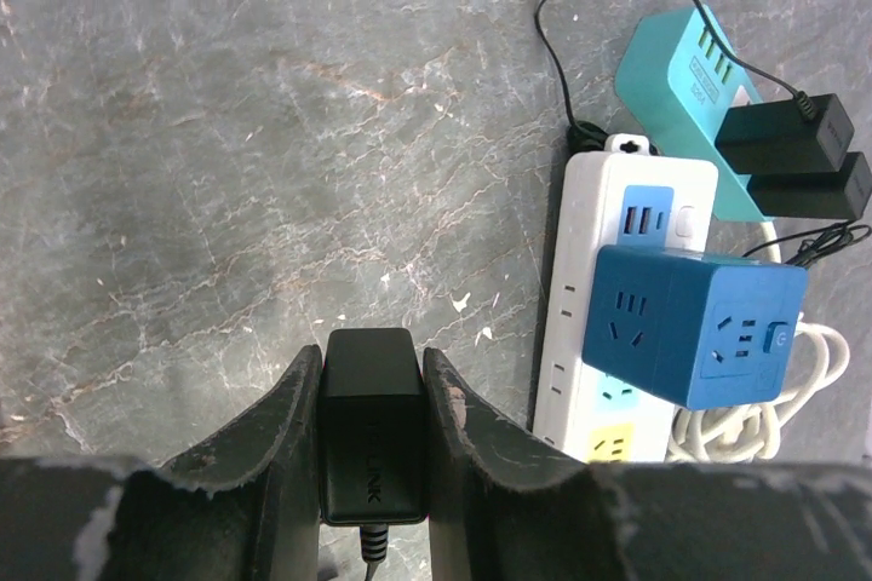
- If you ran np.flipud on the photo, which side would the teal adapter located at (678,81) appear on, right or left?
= right
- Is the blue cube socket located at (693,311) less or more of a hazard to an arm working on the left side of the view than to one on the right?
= less
